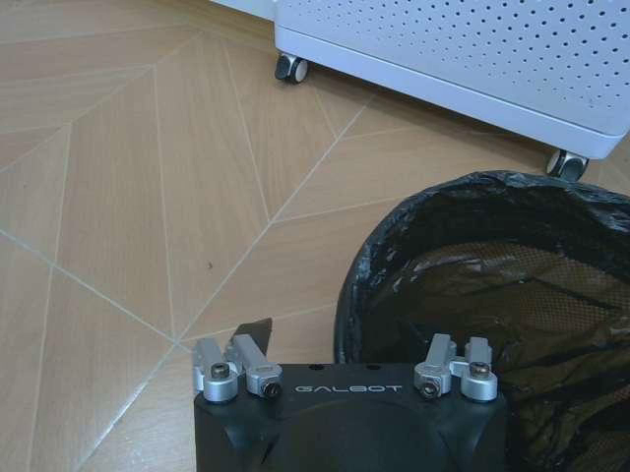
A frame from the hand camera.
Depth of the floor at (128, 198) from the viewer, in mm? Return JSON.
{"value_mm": 565}
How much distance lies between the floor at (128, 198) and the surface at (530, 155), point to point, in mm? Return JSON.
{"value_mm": 637}
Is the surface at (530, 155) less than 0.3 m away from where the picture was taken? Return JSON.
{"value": false}
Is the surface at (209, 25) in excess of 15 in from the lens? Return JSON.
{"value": true}
